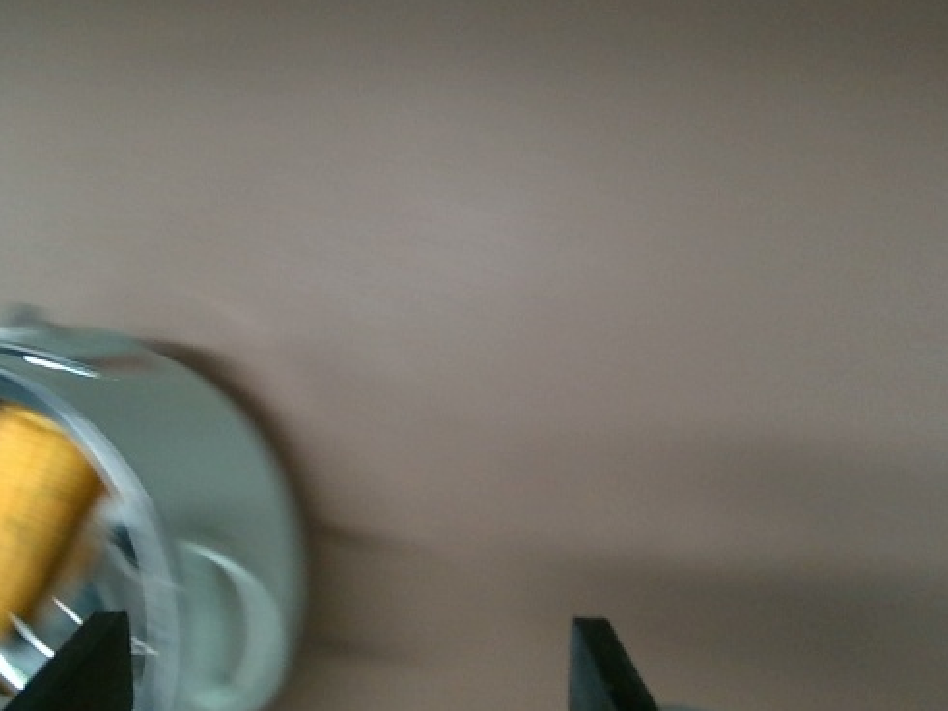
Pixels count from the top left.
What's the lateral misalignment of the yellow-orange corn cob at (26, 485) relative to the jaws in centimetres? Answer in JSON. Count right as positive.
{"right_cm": -18.1}
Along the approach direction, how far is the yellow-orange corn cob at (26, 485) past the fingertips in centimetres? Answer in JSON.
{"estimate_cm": 21.4}
